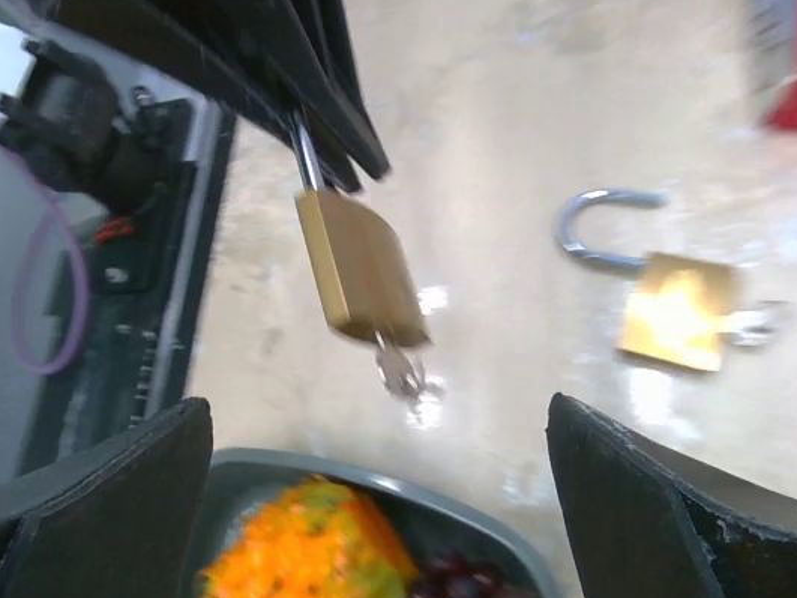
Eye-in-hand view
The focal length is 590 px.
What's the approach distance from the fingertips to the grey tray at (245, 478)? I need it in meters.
0.091 m

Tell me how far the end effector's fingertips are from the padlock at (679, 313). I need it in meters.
0.258 m

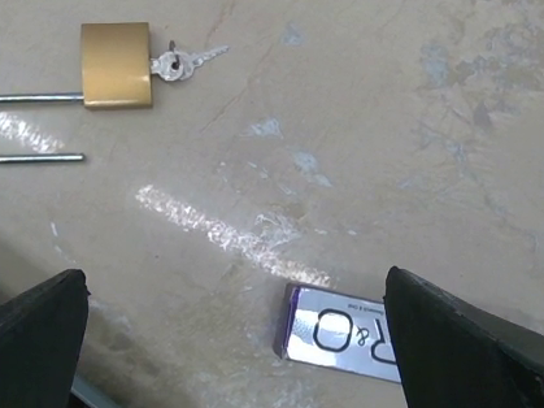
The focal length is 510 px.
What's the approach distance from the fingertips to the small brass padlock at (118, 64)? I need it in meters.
0.212 m

